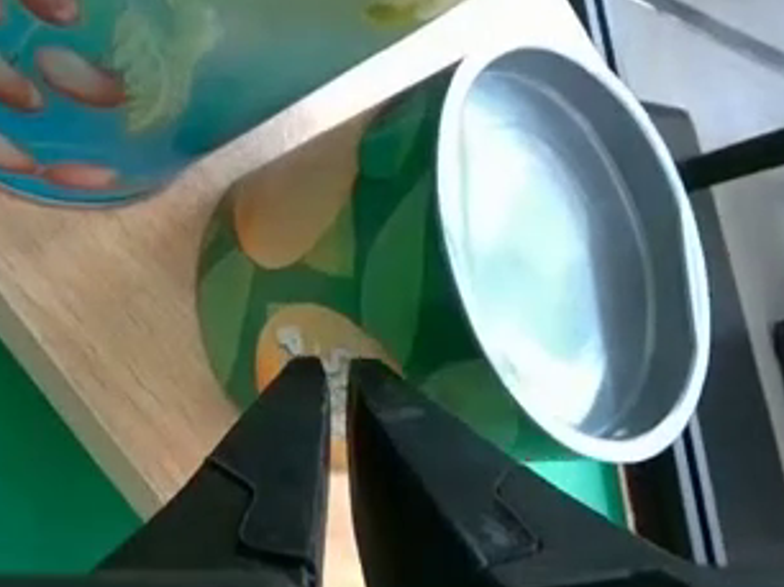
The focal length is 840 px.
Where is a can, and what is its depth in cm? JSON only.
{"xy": [498, 219], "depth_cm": 11.9}
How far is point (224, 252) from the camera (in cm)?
14.3
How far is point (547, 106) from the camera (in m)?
0.129
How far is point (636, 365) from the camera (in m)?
0.127
